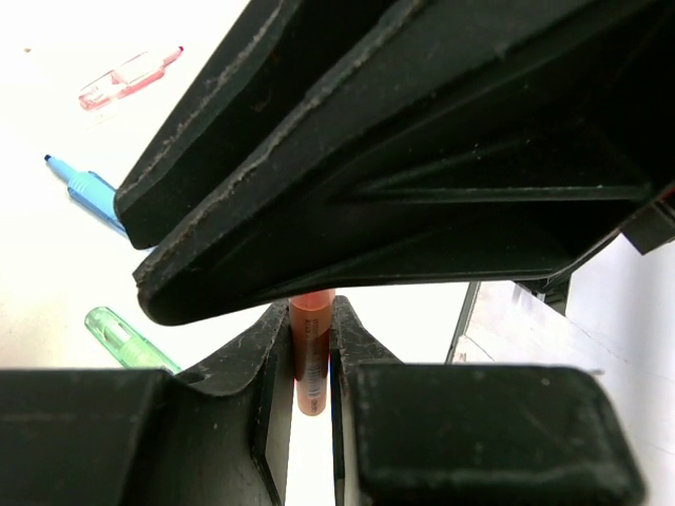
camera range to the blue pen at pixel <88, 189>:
33.3 cm.
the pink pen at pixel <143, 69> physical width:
2.7 cm.
